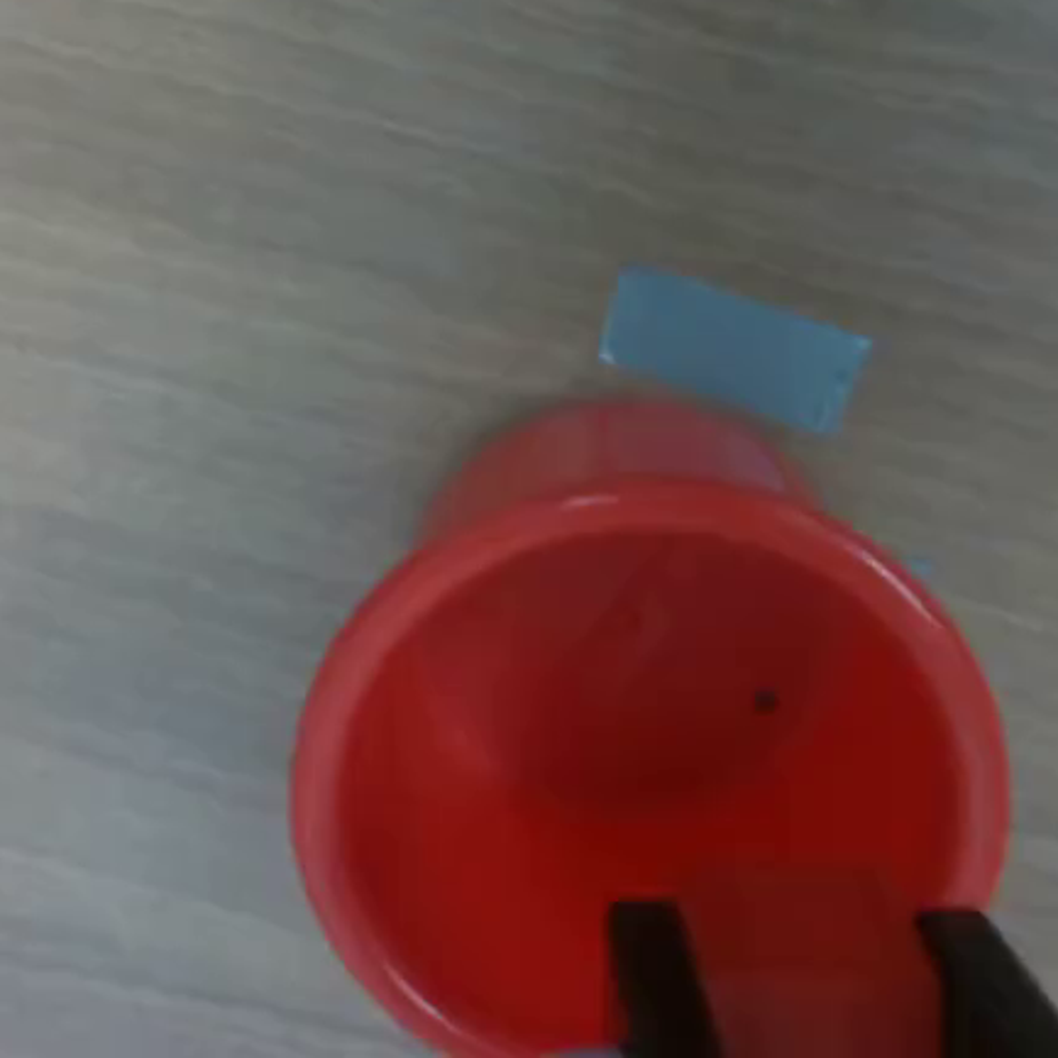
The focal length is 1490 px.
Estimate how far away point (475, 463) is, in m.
0.26
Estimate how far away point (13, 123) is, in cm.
24.8
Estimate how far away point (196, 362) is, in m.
0.26
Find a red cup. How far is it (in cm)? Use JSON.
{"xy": [638, 678], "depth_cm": 26.9}
